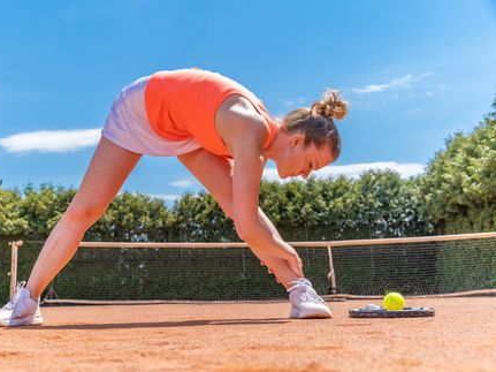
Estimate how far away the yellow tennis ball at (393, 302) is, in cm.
423.0
